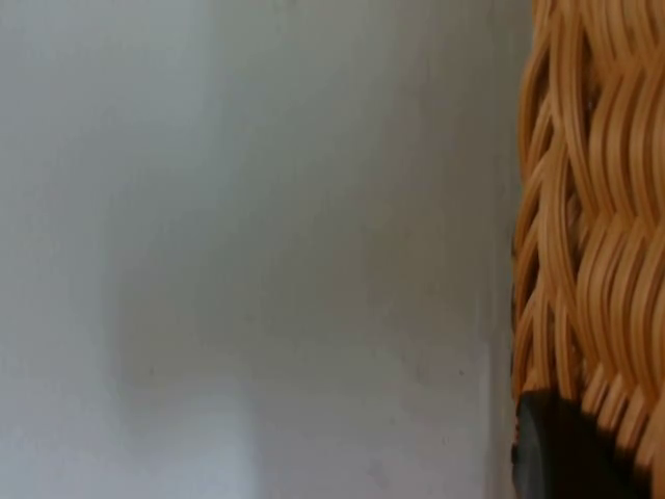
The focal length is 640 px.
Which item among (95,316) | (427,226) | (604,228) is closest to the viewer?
(604,228)

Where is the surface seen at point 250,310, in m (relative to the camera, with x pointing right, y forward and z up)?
(-0.018, 0.132, -0.010)

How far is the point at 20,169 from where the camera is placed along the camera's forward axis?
10.9 centimetres

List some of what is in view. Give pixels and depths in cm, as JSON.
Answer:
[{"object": "wicker wall", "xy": [592, 208], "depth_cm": 9.8}]

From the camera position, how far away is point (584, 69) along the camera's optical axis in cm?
9.9

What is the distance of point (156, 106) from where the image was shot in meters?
0.119

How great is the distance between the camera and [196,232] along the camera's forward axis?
0.410ft

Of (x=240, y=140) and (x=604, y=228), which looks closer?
(x=604, y=228)

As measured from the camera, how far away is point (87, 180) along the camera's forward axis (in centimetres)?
11.5

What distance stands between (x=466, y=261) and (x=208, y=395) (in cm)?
6.4

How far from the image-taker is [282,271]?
13.2 centimetres

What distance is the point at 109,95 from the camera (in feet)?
0.377

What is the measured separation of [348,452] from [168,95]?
0.086 metres

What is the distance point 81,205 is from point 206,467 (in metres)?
0.058

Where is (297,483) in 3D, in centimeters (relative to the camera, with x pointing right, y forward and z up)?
(-0.9, 14.1, -4.9)

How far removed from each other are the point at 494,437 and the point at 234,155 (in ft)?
0.312

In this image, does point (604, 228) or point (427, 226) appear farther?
point (427, 226)

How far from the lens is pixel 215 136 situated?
0.124m
